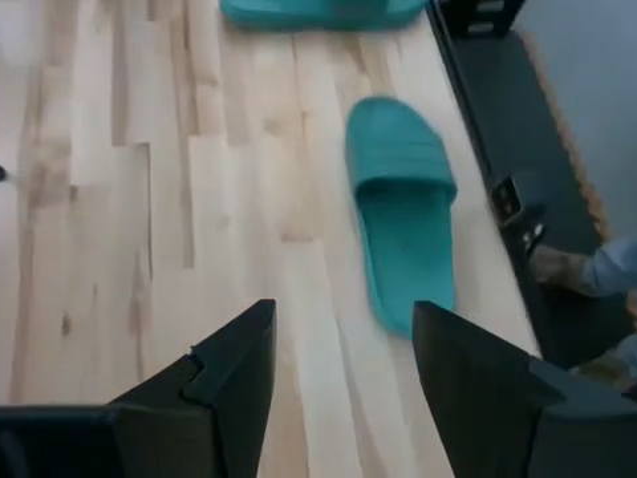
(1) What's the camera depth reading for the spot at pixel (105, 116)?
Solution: About 49.3 centimeters
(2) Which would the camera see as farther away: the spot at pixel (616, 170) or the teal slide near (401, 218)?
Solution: The spot at pixel (616, 170)
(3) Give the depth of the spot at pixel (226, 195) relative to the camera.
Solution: About 46.3 centimeters
